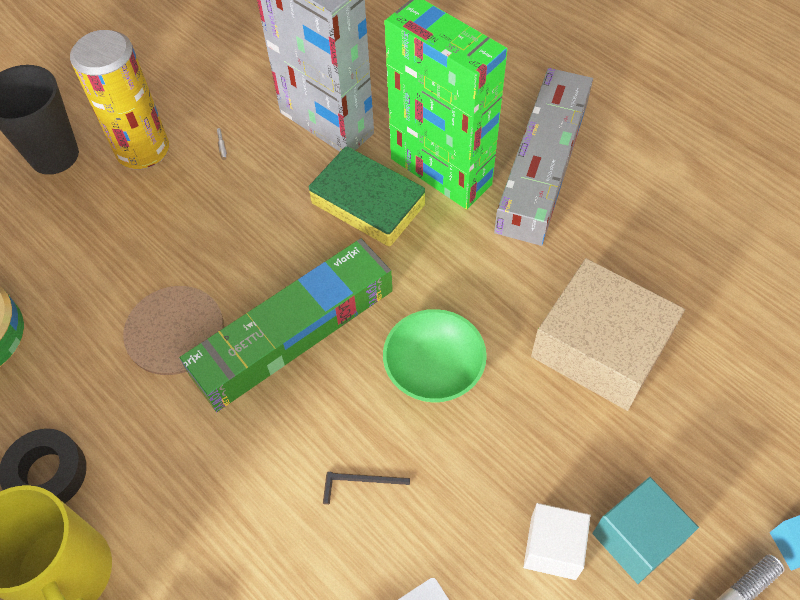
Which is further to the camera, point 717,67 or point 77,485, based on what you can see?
point 717,67

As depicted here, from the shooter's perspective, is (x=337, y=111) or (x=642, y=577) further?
(x=337, y=111)

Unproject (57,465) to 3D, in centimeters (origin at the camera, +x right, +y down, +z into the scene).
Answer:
(-27.4, 13.2, 69.1)

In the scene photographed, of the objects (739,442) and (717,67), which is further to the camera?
(717,67)

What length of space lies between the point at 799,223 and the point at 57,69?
2.484 feet

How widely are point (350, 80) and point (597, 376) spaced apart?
335mm

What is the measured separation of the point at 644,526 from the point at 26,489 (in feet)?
1.399

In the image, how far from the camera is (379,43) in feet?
3.022

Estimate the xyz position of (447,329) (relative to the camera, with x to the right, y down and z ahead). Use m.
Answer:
(0.040, 0.025, 0.733)

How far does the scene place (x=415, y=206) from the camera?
2.594 feet

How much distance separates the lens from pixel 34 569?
25.43 inches

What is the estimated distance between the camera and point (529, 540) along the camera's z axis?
2.068 feet

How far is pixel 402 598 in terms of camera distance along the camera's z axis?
0.633m

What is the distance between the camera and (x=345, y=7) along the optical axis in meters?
0.700

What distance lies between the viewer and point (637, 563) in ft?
2.001

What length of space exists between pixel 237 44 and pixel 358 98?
0.678 ft

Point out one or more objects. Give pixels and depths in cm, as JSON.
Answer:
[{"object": "box", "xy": [606, 333], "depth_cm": 68.4}]

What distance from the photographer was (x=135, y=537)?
66.0 cm
